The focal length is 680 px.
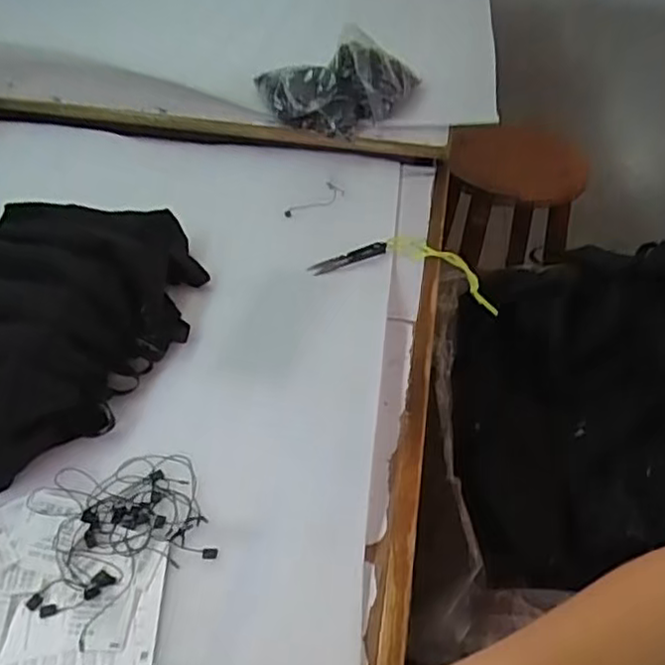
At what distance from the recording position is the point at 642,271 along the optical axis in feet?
3.346

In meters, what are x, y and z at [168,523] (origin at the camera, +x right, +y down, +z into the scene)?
(-0.120, 0.140, 0.498)

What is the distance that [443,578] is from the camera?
694mm

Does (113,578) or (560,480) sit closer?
(113,578)

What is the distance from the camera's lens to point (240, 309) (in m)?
0.698

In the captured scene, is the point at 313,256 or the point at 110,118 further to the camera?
the point at 110,118

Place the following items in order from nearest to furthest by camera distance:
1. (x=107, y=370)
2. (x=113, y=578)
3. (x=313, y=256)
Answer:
(x=113, y=578) < (x=107, y=370) < (x=313, y=256)

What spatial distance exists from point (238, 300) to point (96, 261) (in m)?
0.160

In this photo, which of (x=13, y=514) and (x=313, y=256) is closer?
(x=13, y=514)

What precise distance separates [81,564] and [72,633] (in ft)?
0.150

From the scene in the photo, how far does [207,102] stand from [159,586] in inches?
27.03

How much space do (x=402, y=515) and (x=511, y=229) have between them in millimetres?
959

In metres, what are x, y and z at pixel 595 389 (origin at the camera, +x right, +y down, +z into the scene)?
(0.352, 0.077, 0.912)

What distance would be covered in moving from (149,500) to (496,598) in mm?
361

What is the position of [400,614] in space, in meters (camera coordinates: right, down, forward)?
(0.046, 0.193, 0.464)

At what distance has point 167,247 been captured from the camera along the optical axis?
697 mm

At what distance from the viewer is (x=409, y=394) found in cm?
62.2

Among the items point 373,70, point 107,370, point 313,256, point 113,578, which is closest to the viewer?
point 113,578

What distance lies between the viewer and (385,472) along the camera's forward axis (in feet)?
1.811

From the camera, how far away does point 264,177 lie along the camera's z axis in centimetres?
83.3

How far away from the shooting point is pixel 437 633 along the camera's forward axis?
68.3 cm

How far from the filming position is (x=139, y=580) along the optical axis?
46.3 centimetres

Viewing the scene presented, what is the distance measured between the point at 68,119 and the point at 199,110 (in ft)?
0.575
